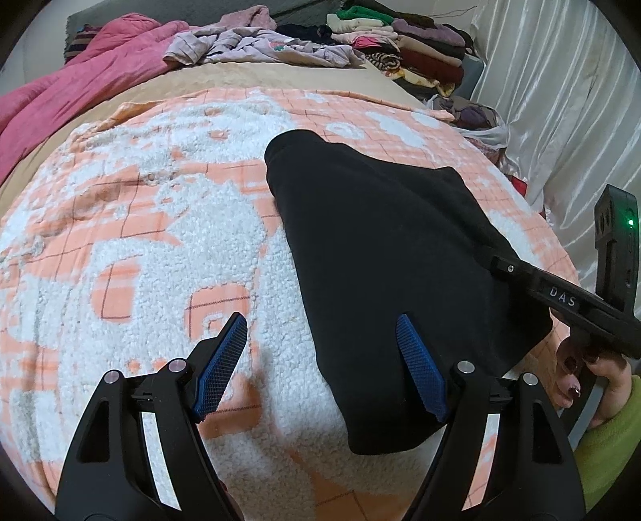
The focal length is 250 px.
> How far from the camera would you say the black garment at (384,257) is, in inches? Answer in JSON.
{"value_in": 5.9}
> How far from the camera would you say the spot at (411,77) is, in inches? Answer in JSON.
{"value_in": 46.6}
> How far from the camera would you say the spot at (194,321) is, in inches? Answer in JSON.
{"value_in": 5.9}
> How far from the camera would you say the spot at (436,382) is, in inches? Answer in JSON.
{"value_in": 2.7}
